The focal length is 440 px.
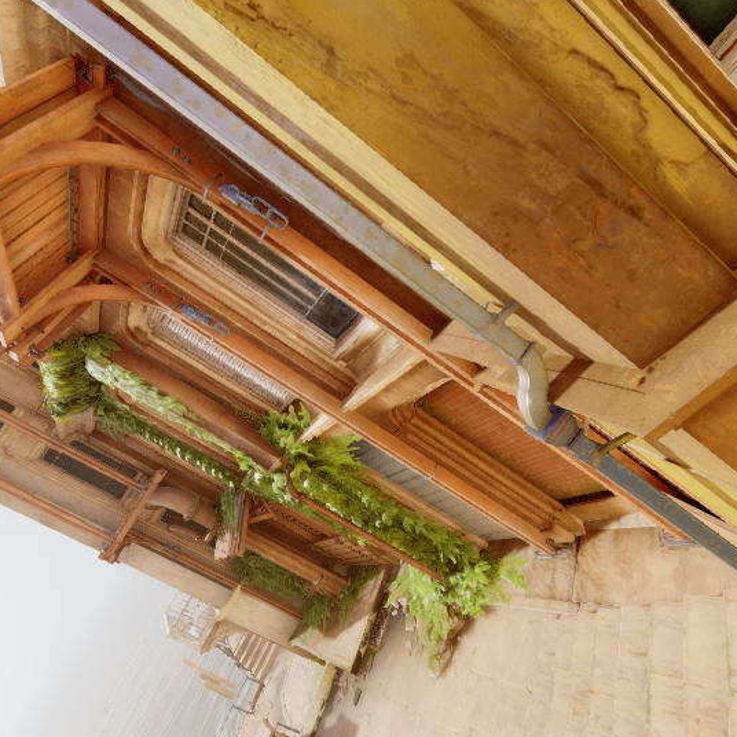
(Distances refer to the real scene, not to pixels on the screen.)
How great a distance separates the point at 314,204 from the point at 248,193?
8.64 ft

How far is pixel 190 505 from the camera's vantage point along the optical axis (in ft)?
37.4

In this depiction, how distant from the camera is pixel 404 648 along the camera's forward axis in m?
9.46

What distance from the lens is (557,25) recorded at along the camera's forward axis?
1693 millimetres

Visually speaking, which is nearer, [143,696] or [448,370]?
[448,370]

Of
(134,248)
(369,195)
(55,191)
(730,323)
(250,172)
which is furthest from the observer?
(134,248)

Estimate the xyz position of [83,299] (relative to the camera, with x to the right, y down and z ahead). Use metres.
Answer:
(-3.57, -0.86, 5.36)

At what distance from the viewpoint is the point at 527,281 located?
2011 millimetres

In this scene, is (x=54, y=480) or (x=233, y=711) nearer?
(x=54, y=480)

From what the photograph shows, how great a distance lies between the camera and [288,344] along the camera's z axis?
622 centimetres

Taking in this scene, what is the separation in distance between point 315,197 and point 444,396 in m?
4.69

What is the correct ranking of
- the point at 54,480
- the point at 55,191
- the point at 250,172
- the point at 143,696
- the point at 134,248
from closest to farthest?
the point at 250,172
the point at 55,191
the point at 134,248
the point at 54,480
the point at 143,696

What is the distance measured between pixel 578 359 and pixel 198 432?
7116mm

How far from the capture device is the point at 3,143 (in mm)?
3239

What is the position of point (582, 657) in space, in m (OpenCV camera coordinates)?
(2.80, 3.82, 5.74)

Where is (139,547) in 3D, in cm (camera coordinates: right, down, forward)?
(-697, 546, 1273)

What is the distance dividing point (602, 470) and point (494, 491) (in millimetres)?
4729

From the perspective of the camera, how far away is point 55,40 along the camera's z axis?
365 cm

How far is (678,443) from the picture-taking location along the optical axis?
7.70ft

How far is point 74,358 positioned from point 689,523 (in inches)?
335

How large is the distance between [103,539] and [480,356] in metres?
12.0

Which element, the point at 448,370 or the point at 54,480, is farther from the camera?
the point at 54,480

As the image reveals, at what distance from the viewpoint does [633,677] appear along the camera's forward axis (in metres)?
4.76
